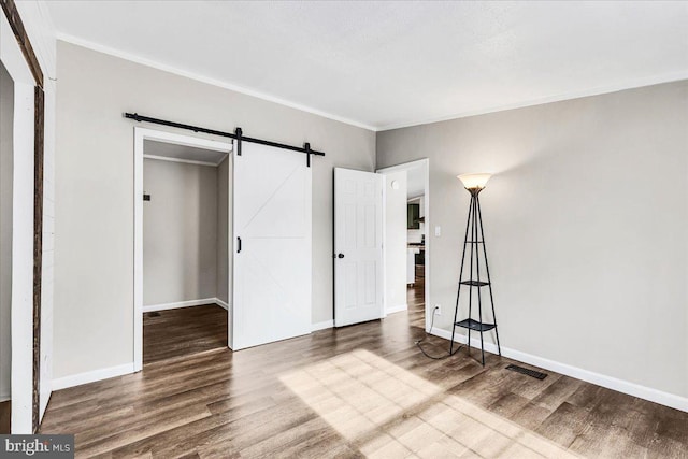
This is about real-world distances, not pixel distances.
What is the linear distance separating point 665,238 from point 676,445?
4.68 ft

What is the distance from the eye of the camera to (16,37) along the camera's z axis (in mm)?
1604

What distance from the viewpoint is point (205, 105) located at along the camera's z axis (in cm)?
335

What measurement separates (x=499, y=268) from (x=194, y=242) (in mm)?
4765

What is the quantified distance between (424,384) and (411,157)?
8.97 ft

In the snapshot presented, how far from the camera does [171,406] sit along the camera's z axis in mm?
2414

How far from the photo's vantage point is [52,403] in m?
2.42

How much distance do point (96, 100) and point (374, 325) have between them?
3801 mm

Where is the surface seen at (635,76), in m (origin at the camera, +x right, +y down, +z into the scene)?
(2.34, -1.22, 2.72)

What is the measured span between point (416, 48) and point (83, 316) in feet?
11.1

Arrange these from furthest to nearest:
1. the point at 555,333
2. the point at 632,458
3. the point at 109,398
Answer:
the point at 555,333, the point at 109,398, the point at 632,458

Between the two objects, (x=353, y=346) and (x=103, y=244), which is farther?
(x=353, y=346)

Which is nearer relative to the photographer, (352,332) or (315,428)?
(315,428)

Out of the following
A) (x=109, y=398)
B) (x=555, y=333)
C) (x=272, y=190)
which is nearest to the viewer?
(x=109, y=398)

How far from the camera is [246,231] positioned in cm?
362

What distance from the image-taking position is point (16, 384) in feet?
6.11

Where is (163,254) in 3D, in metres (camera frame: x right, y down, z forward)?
(-2.92, 0.40, 5.52)

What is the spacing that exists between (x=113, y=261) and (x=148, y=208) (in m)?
2.83

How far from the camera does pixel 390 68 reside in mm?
2949

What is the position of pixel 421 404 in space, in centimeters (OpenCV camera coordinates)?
(57, 127, 247)

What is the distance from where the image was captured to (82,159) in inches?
107

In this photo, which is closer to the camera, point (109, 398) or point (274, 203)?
point (109, 398)

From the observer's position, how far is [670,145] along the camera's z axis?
8.50 feet
